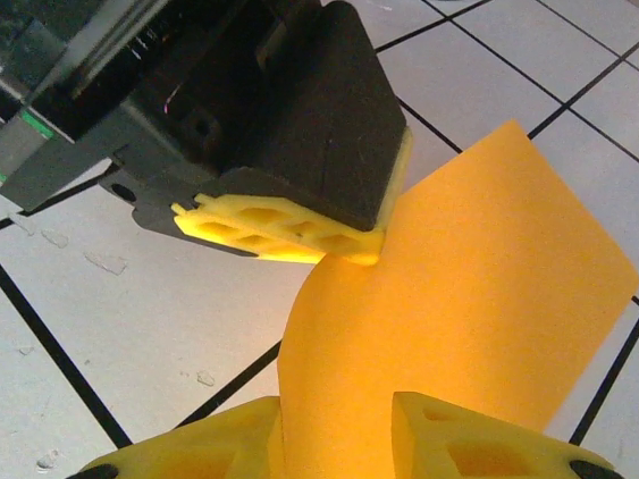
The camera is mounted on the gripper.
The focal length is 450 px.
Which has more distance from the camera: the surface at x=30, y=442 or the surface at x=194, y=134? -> the surface at x=30, y=442
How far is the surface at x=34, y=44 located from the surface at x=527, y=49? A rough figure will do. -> 0.32 m
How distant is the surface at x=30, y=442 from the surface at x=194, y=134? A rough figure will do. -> 0.11 m
